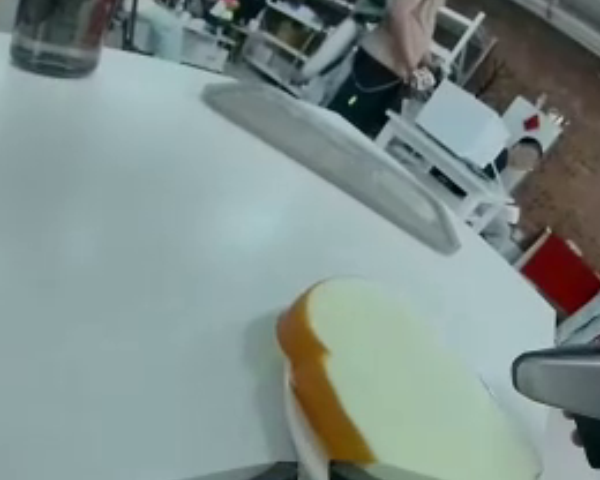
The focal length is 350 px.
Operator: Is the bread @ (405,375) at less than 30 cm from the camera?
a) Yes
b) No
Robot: a
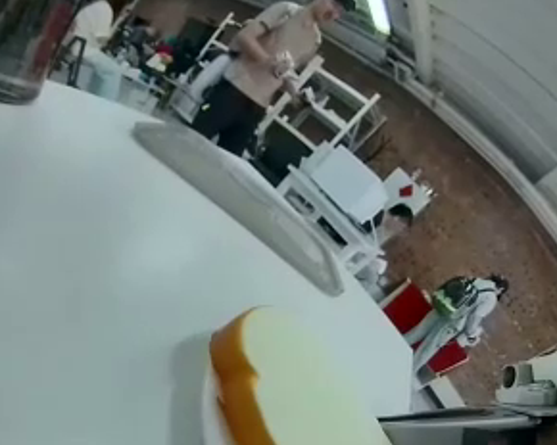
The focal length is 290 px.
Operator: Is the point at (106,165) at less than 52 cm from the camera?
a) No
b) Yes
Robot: b
